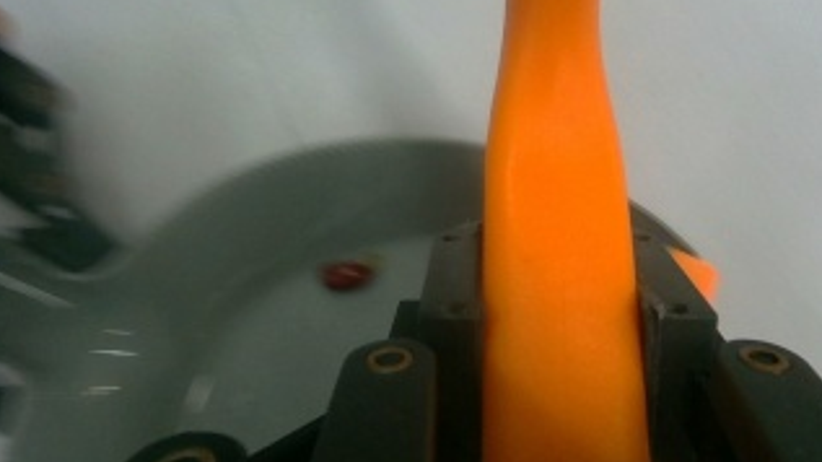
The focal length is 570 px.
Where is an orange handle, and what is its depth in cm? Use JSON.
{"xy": [566, 447], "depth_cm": 7.4}
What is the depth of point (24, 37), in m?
0.23
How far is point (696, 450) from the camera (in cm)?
7.7
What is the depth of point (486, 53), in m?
0.21
